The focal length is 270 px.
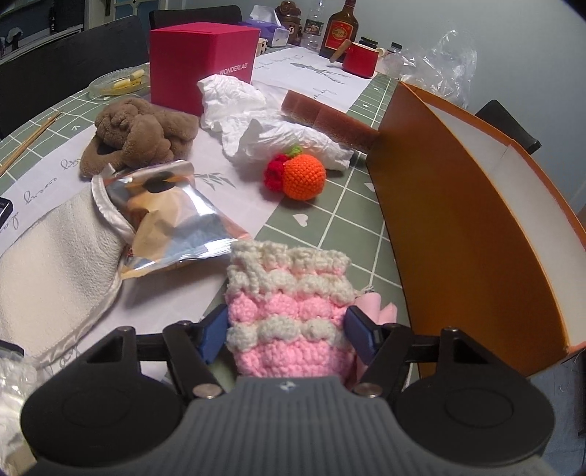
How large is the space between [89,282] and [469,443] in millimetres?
197

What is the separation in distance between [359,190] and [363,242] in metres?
0.073

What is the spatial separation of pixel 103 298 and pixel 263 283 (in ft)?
0.347

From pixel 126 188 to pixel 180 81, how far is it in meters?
0.227

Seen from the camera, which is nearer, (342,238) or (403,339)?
(403,339)

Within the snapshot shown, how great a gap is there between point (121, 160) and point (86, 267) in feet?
0.423

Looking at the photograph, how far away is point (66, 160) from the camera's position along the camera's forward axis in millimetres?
224

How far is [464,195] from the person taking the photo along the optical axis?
0.478 ft

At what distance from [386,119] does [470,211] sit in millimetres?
176

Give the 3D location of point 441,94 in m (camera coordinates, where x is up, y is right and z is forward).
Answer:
(0.360, 0.363, 0.503)

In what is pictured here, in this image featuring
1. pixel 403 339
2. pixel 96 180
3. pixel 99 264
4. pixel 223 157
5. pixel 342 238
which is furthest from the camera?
pixel 223 157

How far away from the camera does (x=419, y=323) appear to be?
0.580ft

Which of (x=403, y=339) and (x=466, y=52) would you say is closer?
(x=403, y=339)

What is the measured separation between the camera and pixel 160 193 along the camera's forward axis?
15.7cm

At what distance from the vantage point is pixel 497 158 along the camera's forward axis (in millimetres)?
301

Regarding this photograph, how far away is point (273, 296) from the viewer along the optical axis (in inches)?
5.30

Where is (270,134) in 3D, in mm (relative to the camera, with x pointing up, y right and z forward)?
(99, -16, 229)

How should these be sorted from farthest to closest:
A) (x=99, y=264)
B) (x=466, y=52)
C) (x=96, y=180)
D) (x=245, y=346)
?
1. (x=466, y=52)
2. (x=96, y=180)
3. (x=99, y=264)
4. (x=245, y=346)

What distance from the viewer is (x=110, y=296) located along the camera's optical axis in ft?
0.478

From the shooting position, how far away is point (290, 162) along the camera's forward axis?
0.745 feet

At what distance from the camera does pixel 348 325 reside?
123 millimetres

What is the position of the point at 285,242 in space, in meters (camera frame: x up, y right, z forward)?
(0.003, -0.002, 0.213)

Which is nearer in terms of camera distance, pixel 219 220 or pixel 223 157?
pixel 219 220
